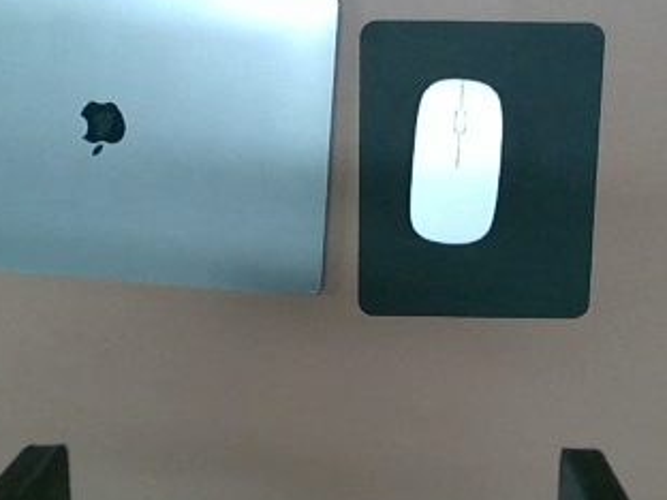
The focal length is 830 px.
Prompt: The laptop is bigger than the mouse in real life: false or true?
Response: true

Prompt: To correct an aim that landed on the laptop when the mouse was the target, which way in the image should it move, left or right?
Response: right

Prompt: Which edge of the photo, right or left, is the laptop nearer to?
Response: left

Prompt: From one position equally far from both, which of the laptop or the mouse would only fit entirely in the frame at a wider zoom?
Response: the laptop

Prompt: Scanning this image right to left, as in Arabic, would you reach the mouse after or before the centre?
Response: before

